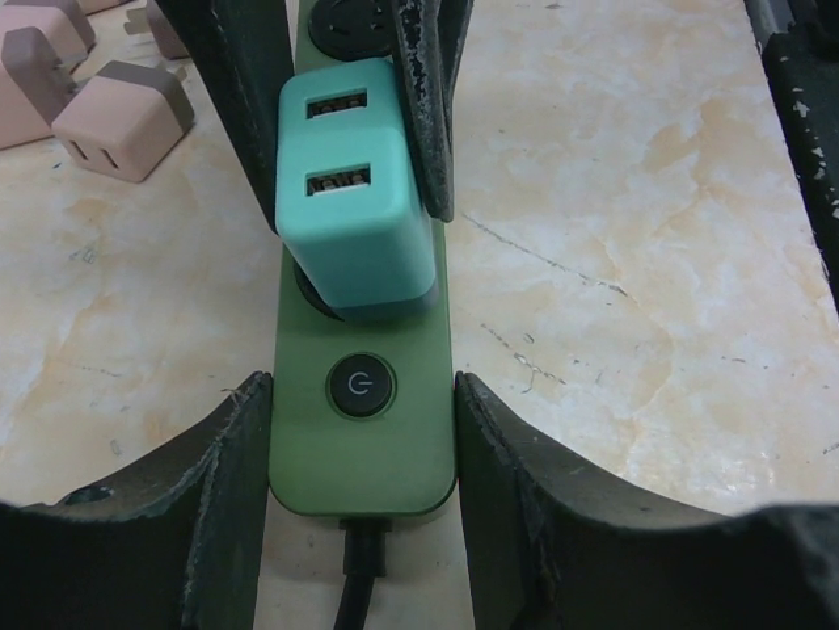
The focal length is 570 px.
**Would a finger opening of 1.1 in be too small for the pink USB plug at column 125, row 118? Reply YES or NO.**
YES

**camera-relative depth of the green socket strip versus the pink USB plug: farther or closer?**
Closer

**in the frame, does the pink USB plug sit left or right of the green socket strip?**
Left

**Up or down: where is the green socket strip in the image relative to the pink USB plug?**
Down

